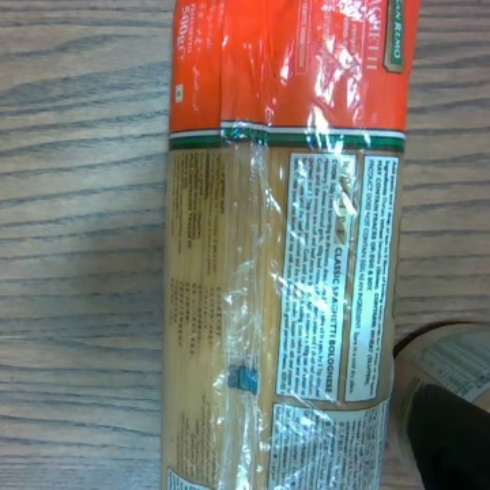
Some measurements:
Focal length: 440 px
Relative distance to fingertips: is the spaghetti pack at (x=279, y=272) or the green-lidded jar at (x=489, y=388) closer?

The spaghetti pack.

